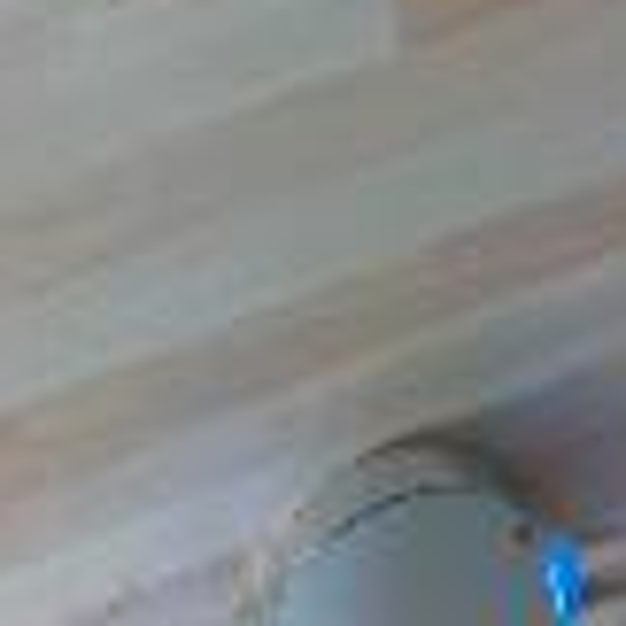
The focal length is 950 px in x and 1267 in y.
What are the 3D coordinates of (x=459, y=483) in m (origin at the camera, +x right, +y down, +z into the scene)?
(0.066, 0.057, 0.429)

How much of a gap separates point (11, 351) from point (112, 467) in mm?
63

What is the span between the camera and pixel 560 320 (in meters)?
0.42

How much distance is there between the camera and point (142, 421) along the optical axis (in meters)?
0.40

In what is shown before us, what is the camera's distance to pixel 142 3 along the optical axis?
11.97 inches

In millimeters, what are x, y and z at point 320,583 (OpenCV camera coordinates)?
(4, 88, 419)

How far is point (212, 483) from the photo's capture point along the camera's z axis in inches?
16.69

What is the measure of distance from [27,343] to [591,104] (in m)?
0.22

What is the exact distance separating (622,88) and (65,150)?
206 mm

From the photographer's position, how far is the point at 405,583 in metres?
0.40

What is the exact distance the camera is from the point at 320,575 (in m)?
0.42

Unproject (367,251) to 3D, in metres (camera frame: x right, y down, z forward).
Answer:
(0.021, -0.018, 0.375)

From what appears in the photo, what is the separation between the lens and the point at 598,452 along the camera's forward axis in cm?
47.4

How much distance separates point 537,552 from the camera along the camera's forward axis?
17.26 inches

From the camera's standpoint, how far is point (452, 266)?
1.275 ft

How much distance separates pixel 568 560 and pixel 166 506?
0.638 ft

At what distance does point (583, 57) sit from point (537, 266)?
0.07 meters

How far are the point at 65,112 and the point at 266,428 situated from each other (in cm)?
14.4
